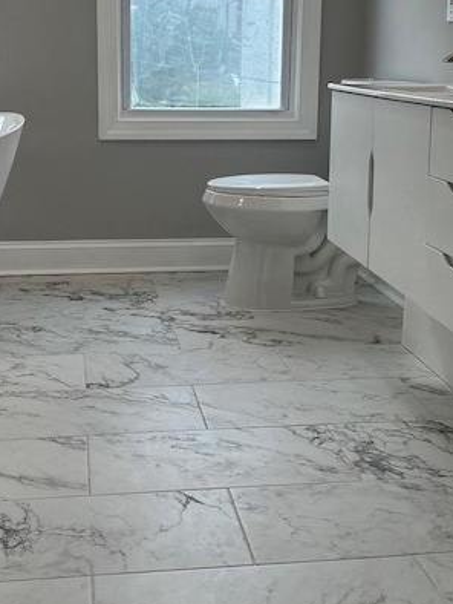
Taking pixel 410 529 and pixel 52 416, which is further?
pixel 52 416

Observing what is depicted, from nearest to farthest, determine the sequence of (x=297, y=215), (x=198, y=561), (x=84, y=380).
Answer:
1. (x=198, y=561)
2. (x=84, y=380)
3. (x=297, y=215)

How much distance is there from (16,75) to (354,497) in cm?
238

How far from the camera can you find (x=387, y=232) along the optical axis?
2420 mm

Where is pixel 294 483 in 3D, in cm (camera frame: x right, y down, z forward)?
(16, 41, 212)

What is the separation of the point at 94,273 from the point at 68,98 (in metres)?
0.77

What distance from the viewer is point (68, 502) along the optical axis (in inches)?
79.5

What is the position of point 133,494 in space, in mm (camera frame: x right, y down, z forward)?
(-212, 428, 2060)

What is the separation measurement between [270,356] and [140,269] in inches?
46.0

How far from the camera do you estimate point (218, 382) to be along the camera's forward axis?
2712 mm

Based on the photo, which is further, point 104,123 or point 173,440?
point 104,123

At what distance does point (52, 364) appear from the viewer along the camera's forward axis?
282 centimetres

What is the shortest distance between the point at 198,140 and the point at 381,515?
7.30 feet

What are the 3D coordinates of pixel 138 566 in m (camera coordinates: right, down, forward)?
(-0.17, 0.51, 1.80)

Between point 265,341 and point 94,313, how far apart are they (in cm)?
69

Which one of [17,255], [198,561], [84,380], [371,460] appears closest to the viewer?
[198,561]

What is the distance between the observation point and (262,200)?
316cm

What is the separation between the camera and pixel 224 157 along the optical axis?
3885 millimetres

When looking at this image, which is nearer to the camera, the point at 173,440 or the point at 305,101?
the point at 173,440

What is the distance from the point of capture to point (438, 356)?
281 centimetres

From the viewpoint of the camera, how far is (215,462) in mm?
2220

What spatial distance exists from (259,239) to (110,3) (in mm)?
1234

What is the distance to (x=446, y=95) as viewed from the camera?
227 centimetres
